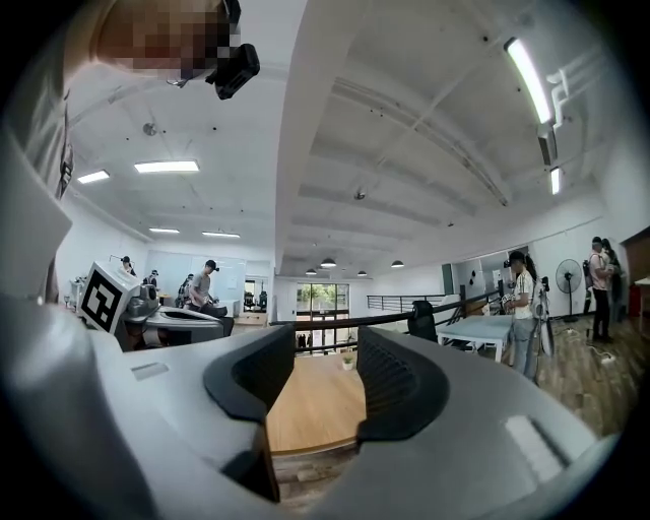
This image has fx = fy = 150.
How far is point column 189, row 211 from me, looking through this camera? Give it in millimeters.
Approximately 4036 millimeters
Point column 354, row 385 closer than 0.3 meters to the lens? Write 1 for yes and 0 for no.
0
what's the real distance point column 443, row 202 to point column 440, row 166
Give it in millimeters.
Approximately 1663 millimeters
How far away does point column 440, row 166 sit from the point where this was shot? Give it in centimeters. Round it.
Approximately 246 centimeters
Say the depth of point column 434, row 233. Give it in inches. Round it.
Approximately 220 inches
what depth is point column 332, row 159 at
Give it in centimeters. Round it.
Approximately 248 centimeters
